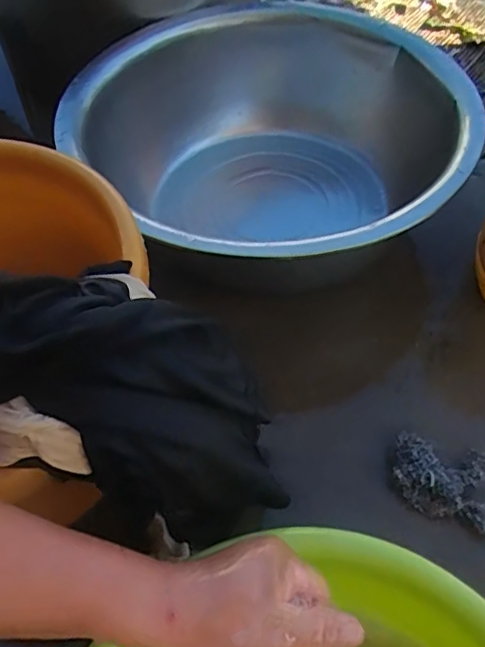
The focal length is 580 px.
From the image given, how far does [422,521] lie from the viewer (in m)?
0.590

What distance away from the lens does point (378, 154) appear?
2.886 feet

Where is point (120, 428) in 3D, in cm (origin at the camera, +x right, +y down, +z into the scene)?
(-7.5, 6.5, 36.1)

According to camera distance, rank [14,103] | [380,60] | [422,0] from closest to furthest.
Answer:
[380,60] → [14,103] → [422,0]

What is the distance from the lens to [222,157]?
3.026 ft

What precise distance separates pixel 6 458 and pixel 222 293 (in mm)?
355

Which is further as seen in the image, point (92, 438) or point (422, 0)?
point (422, 0)

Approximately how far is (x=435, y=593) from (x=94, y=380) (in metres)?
0.287

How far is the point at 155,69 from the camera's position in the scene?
850 millimetres

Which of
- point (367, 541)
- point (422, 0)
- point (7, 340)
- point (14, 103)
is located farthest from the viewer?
point (422, 0)

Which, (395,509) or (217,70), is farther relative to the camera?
(217,70)

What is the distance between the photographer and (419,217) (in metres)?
0.600

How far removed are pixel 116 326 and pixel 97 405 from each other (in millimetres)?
50

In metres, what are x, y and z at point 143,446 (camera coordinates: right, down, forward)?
(-0.062, 0.077, 0.365)

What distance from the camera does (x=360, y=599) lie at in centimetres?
44.1

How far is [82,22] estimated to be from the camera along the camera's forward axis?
938 mm

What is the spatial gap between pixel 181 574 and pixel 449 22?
4.077 ft

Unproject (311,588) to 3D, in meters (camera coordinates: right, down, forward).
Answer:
(0.042, 0.158, 0.349)

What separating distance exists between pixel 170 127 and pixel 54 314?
62.1 centimetres

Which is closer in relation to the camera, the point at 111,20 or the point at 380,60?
the point at 380,60

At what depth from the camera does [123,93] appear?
84.2 centimetres

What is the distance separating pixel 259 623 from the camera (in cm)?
32.5

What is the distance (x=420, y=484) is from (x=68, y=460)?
36.8cm
